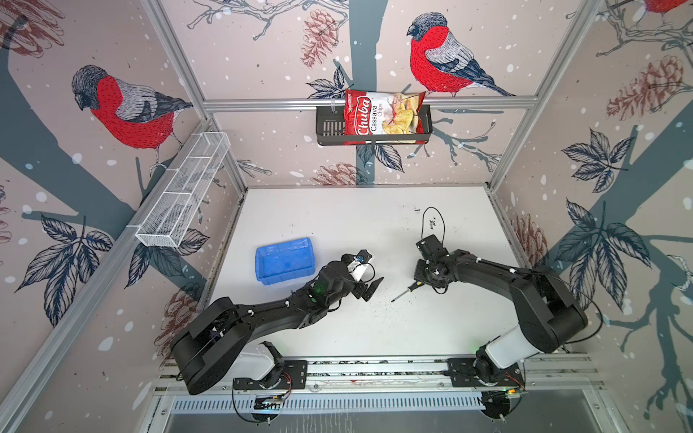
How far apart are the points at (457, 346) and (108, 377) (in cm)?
90.2
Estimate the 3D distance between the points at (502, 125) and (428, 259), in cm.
66.2
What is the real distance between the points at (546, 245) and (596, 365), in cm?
36.8
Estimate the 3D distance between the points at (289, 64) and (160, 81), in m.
0.385
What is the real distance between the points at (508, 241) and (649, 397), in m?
0.540
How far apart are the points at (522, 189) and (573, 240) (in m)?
0.303
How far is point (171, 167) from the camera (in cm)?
78.8
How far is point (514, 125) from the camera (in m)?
1.039
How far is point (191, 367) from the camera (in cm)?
41.7
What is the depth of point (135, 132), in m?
0.686
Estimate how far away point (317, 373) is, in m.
0.759
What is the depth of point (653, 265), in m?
0.594
